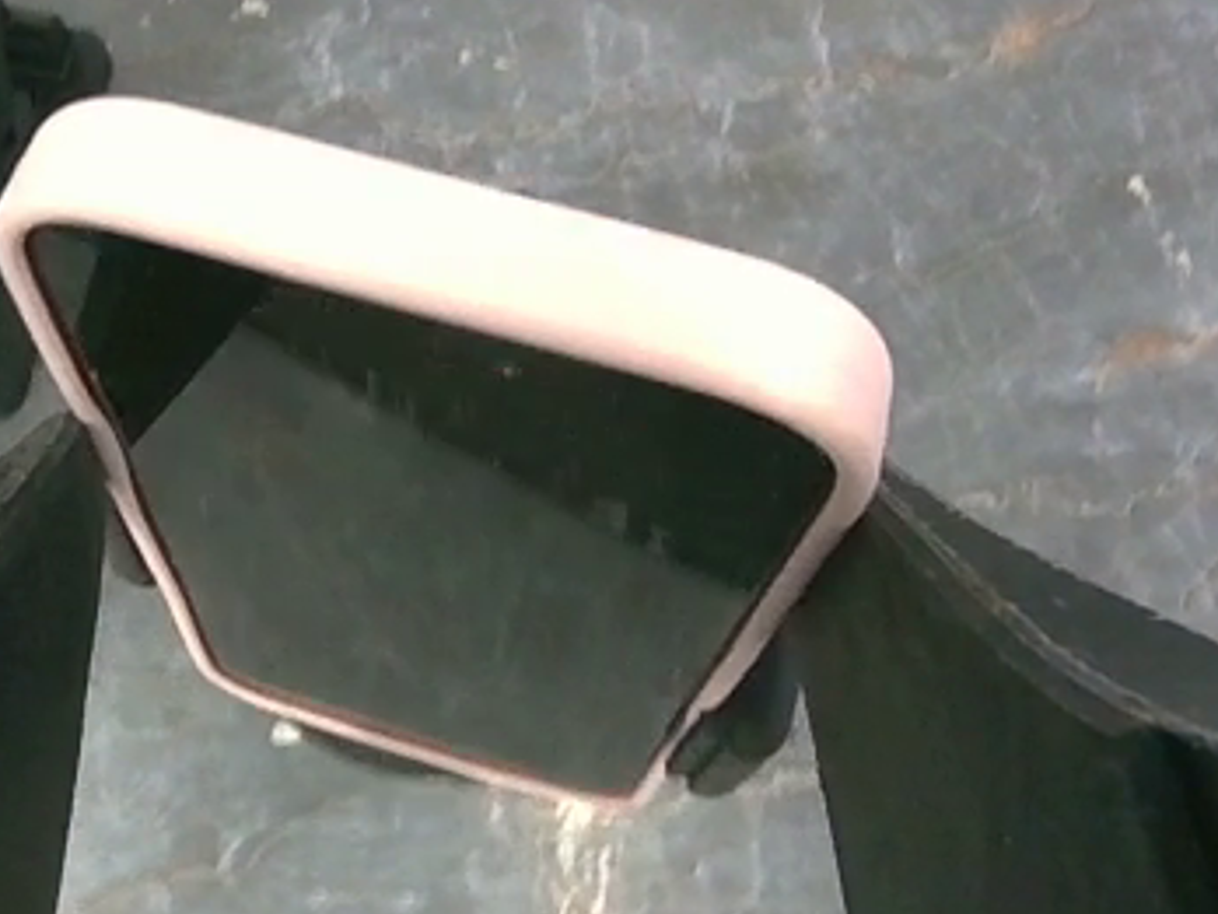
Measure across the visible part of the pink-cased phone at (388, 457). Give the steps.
Physical span ≈ 7.5 cm
Edge pixels: (46, 367), (814, 571)
Apparent span = √((814 − 46)² + (571 − 367)²) = 795 px
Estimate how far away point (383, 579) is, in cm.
15.7
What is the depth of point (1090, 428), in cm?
38.1
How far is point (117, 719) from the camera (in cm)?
34.7
